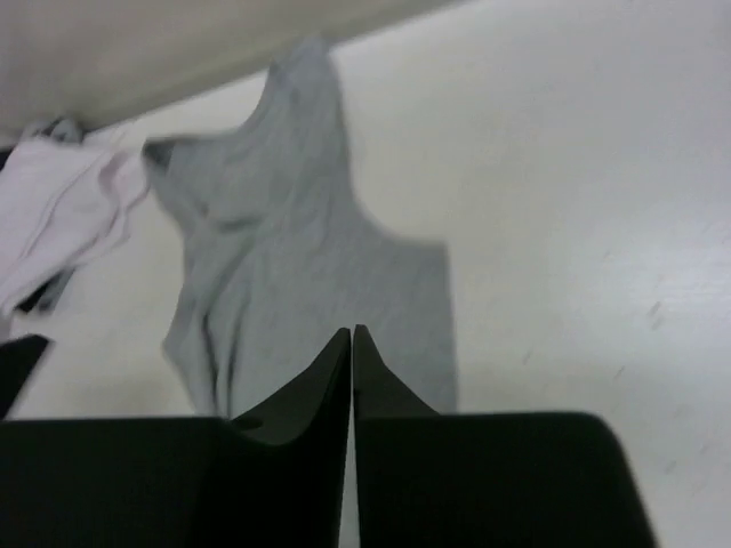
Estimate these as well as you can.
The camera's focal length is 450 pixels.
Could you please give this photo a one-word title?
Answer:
Laundry
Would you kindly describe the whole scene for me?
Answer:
A grey sleeveless garment lies spread out on a pale, shiny surface, with a pile of light-coloured fabric to its left. The dark jaws of a gripper fill the bottom of the view. The picture is somewhat blurry.
The point at 57,217 is how far from the spot at 418,86? No need to be exact.
Answer:
446 mm.
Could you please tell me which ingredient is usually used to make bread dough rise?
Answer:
Yeast
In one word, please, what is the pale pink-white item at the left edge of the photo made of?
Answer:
Fabric
